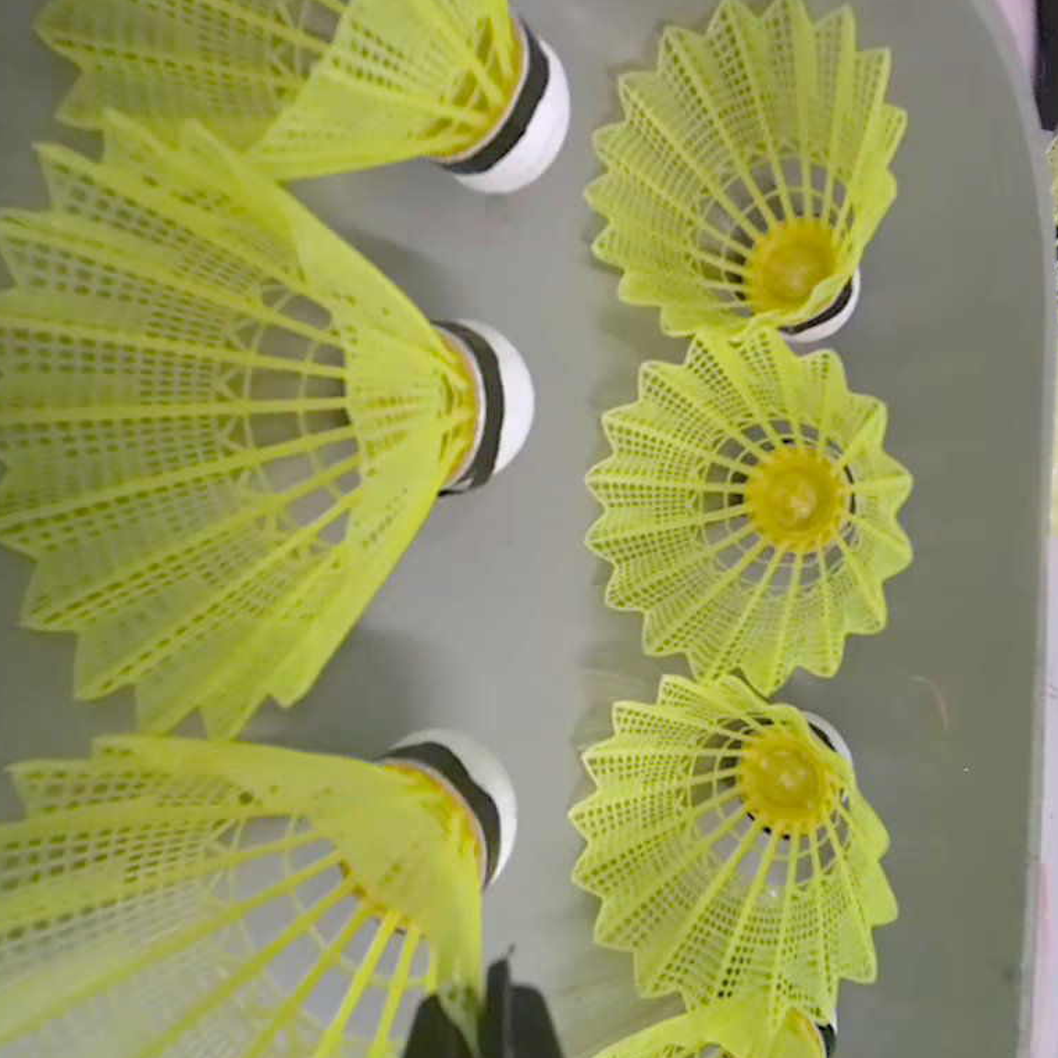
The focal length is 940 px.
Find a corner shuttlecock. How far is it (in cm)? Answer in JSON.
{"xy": [751, 485], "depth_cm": 21.9}
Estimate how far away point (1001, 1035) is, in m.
0.215
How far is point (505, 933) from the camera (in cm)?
18.5
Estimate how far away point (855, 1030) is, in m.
0.236
